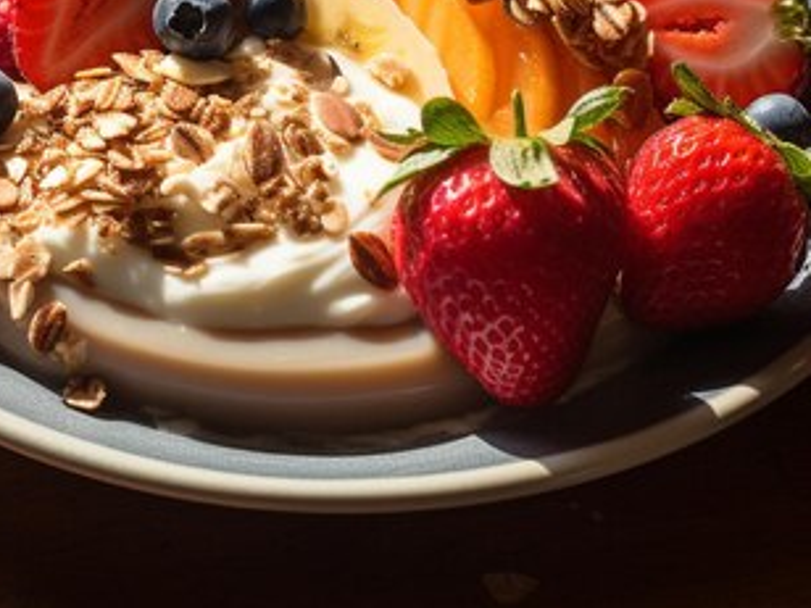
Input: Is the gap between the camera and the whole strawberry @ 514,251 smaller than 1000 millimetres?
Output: yes
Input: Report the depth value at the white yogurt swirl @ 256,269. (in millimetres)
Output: 539
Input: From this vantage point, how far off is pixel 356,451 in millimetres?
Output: 528
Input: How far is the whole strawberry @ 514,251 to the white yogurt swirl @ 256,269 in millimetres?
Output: 45
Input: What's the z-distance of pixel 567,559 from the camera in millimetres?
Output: 533
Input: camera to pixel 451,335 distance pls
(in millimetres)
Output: 529
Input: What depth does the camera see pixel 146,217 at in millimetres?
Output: 547
